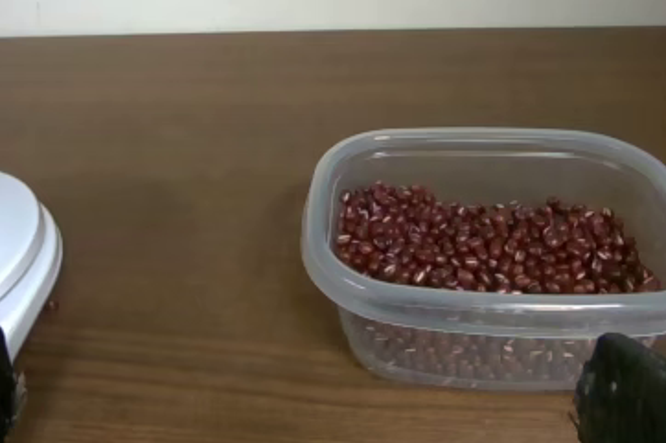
which way to nudge the arm for the beans located at x=484, y=247, left or right
right
How far away along the pointing direction is the beans located at x=484, y=247 from the gripper fingertips?
15.5 cm
